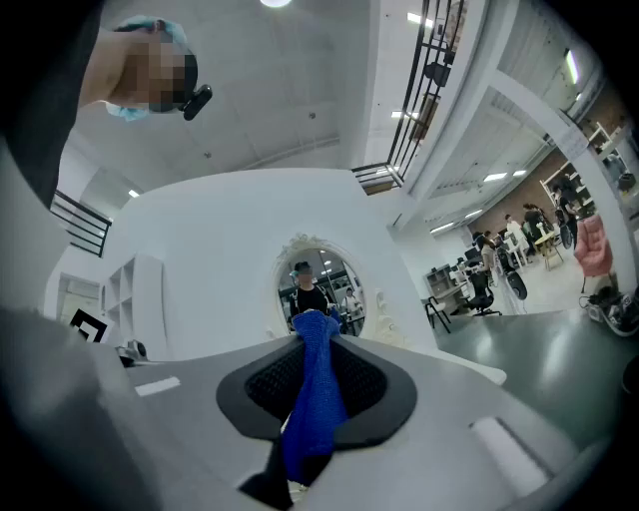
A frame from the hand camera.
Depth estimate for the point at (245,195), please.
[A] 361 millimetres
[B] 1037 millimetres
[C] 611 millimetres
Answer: [B]
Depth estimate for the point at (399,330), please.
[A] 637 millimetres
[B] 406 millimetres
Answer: [A]
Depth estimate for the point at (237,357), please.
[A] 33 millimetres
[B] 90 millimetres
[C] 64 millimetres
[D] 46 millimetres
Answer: [C]
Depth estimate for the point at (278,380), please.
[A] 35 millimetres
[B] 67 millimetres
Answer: [B]
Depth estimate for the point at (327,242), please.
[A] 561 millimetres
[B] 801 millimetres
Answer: [B]
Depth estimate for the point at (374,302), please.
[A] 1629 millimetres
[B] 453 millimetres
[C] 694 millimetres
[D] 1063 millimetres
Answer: [C]
